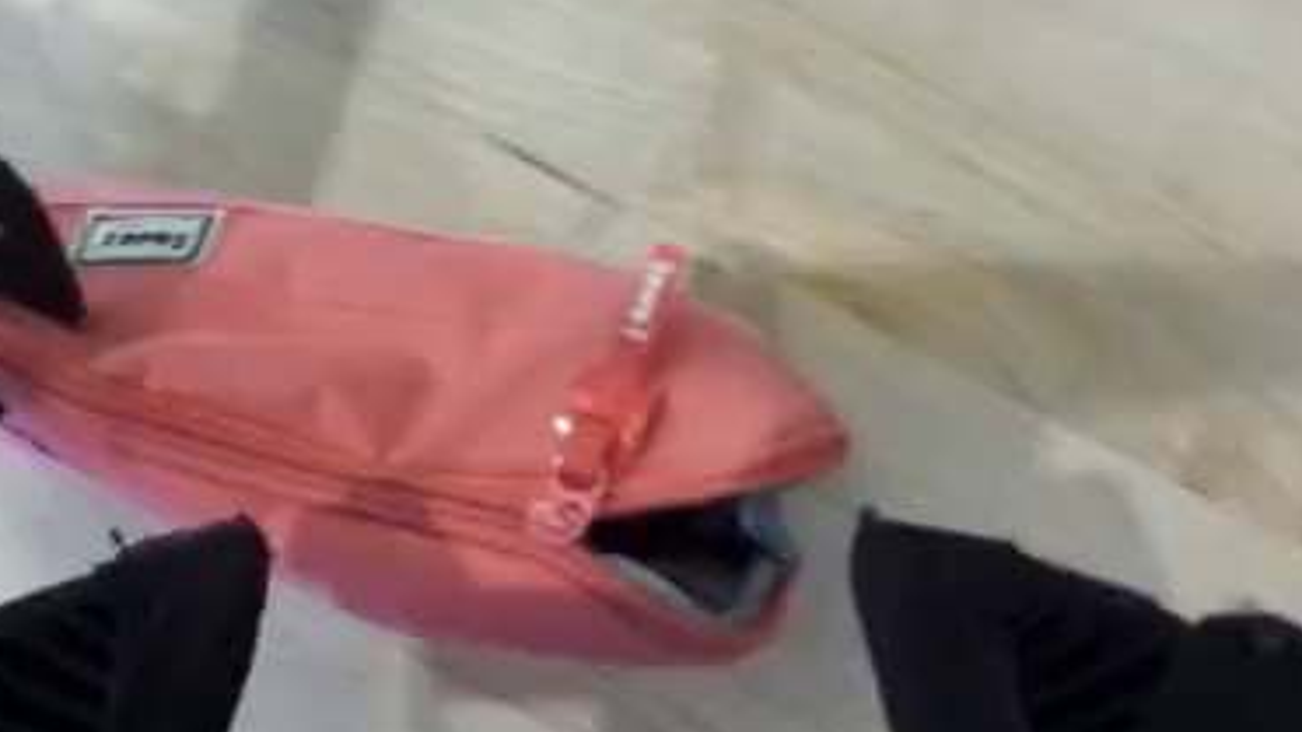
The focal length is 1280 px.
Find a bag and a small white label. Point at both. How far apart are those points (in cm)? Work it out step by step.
Bag: at (509, 436), depth: about 27.8 cm
Small white label: at (166, 236), depth: about 30.5 cm
Gap in the image plane: about 9.6 cm
Depth gap = 30.5 - 27.8 = 2.7 cm
Straight-line distance = sqrt(gap in the image plane^2 + depth gap^2) = sqrt(9.6^2 + 2.7^2) = 10.0 cm
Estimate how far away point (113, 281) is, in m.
0.298
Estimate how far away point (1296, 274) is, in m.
0.319
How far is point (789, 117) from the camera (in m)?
0.331
